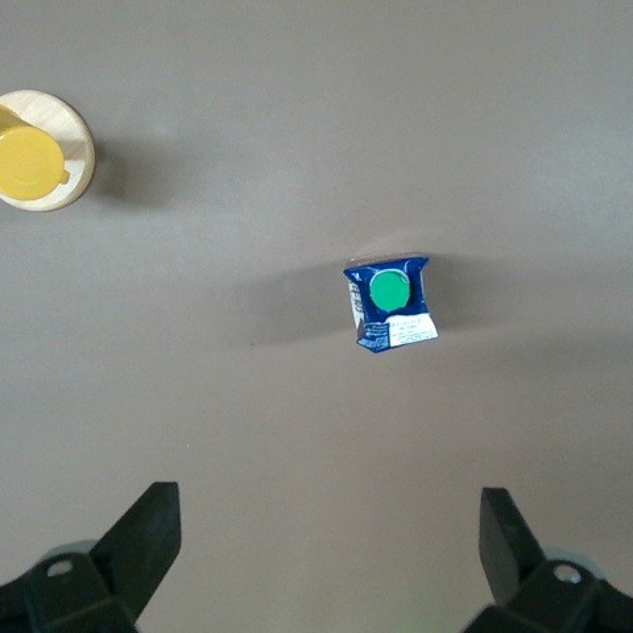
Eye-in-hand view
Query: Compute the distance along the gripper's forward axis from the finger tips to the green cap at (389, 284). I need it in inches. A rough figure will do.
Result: 10 in
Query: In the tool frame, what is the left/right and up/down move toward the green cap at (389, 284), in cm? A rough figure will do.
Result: right 3 cm, up 7 cm
